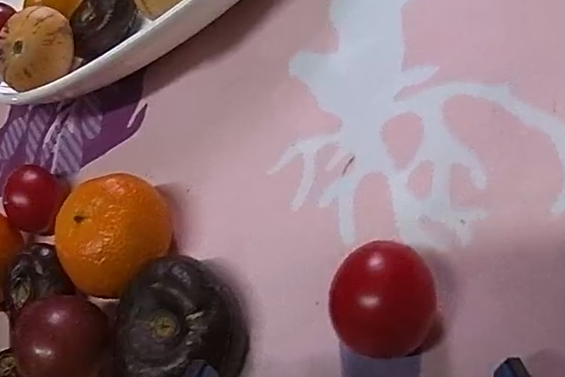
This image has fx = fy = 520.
How much is the width of the red tomato at pixel 382,293 (cm)? I'd estimate 2.8 cm.
distance from camera to the round brown fruit at pixel 60,335 (cm)? That's 14.8 cm.
I want to know how far the round brown fruit at pixel 60,335 is from the red tomato at pixel 382,293. Answer in cm. About 10.8 cm.
